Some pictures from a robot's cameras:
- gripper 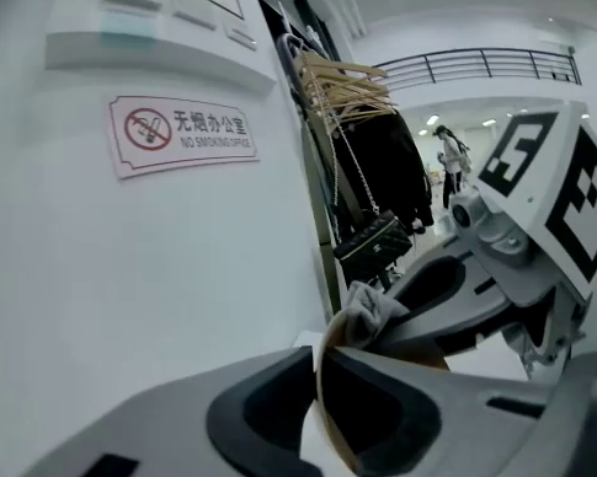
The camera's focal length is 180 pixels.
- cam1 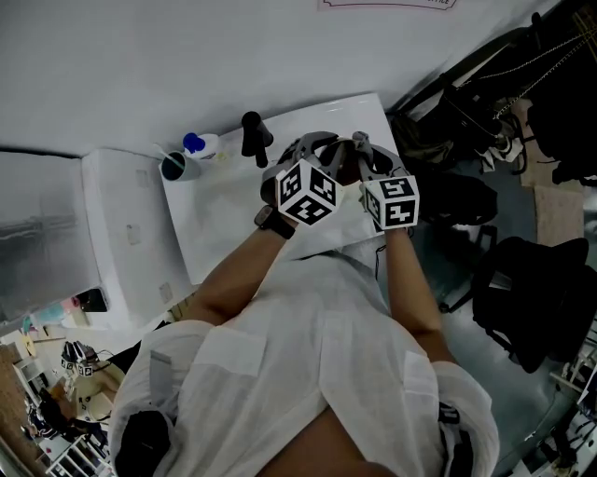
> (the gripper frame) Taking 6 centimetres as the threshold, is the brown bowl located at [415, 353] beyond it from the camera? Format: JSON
{"answer": true}
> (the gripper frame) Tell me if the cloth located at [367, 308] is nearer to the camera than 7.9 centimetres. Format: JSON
{"answer": false}
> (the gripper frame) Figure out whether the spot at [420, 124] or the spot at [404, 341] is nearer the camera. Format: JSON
{"answer": "spot at [404, 341]"}
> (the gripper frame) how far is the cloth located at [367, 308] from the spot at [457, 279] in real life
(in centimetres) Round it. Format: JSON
{"answer_cm": 6}
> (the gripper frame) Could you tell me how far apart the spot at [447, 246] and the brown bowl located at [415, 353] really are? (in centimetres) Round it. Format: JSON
{"answer_cm": 9}
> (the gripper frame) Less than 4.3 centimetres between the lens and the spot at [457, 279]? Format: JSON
{"answer": false}
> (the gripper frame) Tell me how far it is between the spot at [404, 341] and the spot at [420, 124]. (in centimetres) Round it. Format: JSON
{"answer_cm": 704}
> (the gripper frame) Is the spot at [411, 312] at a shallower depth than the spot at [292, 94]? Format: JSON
{"answer": true}
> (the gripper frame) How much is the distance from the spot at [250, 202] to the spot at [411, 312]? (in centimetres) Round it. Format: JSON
{"answer_cm": 30}
